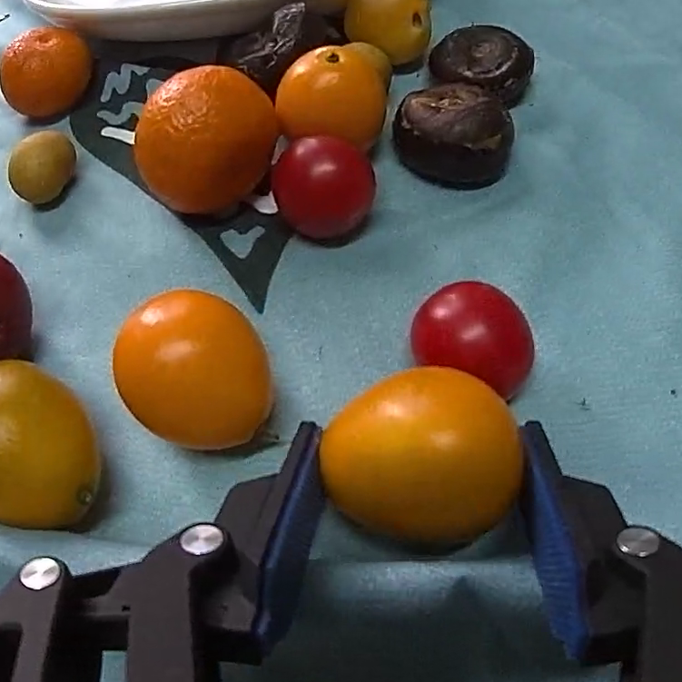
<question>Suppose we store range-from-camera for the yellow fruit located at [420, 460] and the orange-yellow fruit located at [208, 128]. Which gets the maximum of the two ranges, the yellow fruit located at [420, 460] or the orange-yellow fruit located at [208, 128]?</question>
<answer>the orange-yellow fruit</answer>
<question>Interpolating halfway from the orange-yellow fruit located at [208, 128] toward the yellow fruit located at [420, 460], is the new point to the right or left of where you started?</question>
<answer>right</answer>
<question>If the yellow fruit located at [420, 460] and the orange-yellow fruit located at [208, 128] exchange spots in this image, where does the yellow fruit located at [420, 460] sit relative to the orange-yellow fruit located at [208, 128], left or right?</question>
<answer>left</answer>
